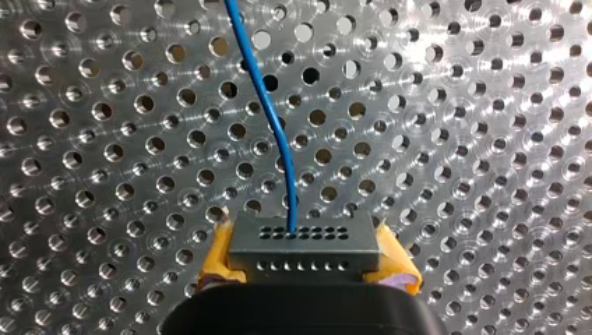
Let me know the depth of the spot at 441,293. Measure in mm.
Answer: 238 mm.
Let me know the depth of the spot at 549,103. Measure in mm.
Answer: 213 mm.
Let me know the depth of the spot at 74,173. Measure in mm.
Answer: 206 mm.
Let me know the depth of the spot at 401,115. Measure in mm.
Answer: 209 mm.
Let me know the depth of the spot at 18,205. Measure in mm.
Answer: 208 mm.
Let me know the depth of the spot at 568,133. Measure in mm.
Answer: 220 mm.
